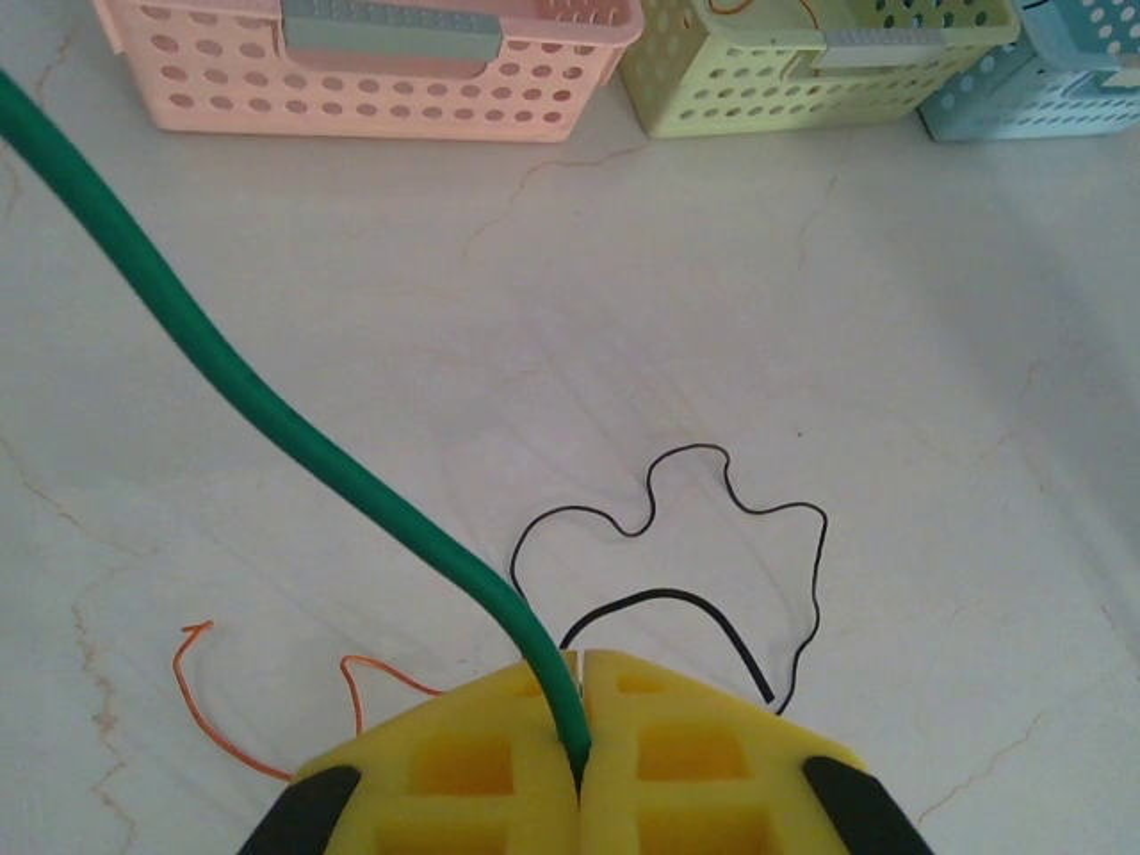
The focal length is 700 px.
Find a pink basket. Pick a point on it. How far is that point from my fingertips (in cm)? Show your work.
Where the fingertips would meet: pixel (582, 687), depth: about 9.4 cm
Pink basket: pixel (216, 70), depth: about 26.7 cm
Ahead = object depth - fingertip depth = 26.7 - 9.4 = 17.3 cm
Right of the fingertips: about -13.8 cm
Down from the fingertips: about -17.2 cm
Straight-line distance = sqrt(ahead^2 + right^2 + down^2) = sqrt(17.3^2 + (-13.8)^2 + (-17.2)^2) = 28.0 cm
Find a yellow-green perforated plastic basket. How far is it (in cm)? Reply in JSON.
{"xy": [754, 70], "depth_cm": 34.0}
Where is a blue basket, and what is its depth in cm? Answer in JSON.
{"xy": [1066, 81], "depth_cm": 40.5}
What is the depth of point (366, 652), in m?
0.265
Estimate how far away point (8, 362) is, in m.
0.258
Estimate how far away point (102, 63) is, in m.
0.302
